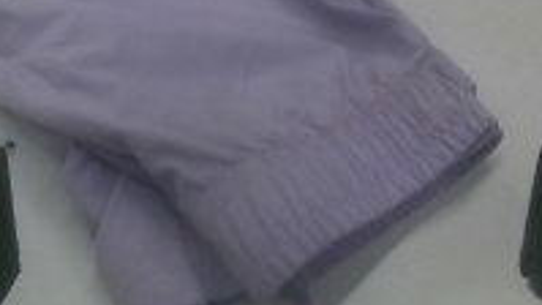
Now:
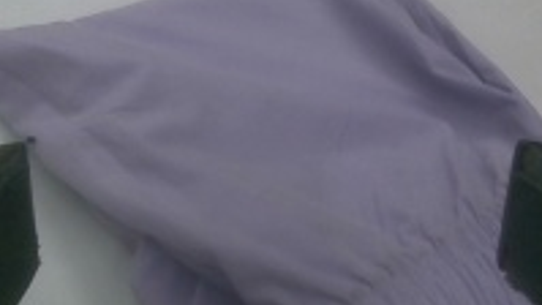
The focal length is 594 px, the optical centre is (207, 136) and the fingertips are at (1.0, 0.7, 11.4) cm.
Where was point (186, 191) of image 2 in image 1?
[103, 99]
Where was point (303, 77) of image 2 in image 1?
[217, 18]
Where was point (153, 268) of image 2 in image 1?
[81, 166]
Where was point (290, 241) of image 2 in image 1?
[187, 126]
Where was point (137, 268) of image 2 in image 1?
[67, 167]
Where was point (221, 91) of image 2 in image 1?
[140, 28]
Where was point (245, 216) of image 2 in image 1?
[151, 111]
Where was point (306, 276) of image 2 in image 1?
[199, 148]
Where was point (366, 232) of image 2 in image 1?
[257, 121]
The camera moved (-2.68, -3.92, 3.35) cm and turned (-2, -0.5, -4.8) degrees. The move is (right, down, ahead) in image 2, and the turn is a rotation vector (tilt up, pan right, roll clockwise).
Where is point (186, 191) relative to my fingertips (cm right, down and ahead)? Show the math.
In image 1: (103, 99)
Lens distortion: small
With the camera's turn undone = (103, 99) rotated by (2, 0.5, 4.8) degrees = (112, 70)
Parallax in y = 70 - 191 = -121 px
Pixels from centre = 70 - 136 = -66 px
Depth = (focal length * move down - pixels from centre * move ahead) / parallax = (594 * (-3.92) - (-66) * 3.35) / (-121) = (-2328.48 - (-221.1)) / (-121) = -2107.38 / (-121) = 17.4 cm
Right of the camera = (x - centre x) * depth / focal length = (186 - 207) * 17.4 / 594 = -0.6 cm
Down from the camera = (y - centre y) * depth / focal length = (191 - 136) * 17.4 / 594 = 1.6 cm
From the fingertips = (right, down, depth) - fingertips = (-0.6, 1.6, 17.4) - (1.0, 0.7, 11.4) = (-1.6, 0.9, 6.0) cm
Is that point where the fingertips would close? no
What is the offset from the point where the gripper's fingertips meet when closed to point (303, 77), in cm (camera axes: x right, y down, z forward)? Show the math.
In image 1: (217, 18)
Lens distortion: small
With the camera's turn undone = (217, 18) rotated by (2, 0.5, 4.8) degrees = (233, -2)
Parallax in y = -2 - 77 = -79 px
Pixels from centre = -2 - 136 = -138 px
Depth = (focal length * move down - pixels from centre * move ahead) / parallax = (594 * (-3.92) - (-138) * 3.35) / (-79) = (-2328.48 - (-462.3)) / (-79) = -1866.18 / (-79) = 23.6 cm
Right of the camera = (x - centre x) * depth / focal length = (303 - 207) * 23.6 / 594 = 3.8 cm
Down from the camera = (y - centre y) * depth / focal length = (77 - 136) * 23.6 / 594 = -2.3 cm
From the fingertips = (right, down, depth) - fingertips = (3.8, -2.3, 23.6) - (1.0, 0.7, 11.4) = (2.8, -3.0, 12.2) cm
Is that point where the fingertips would close? no
